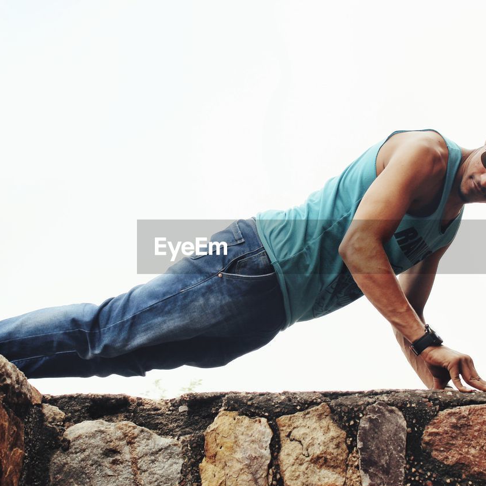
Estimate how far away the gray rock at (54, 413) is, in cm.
157.3
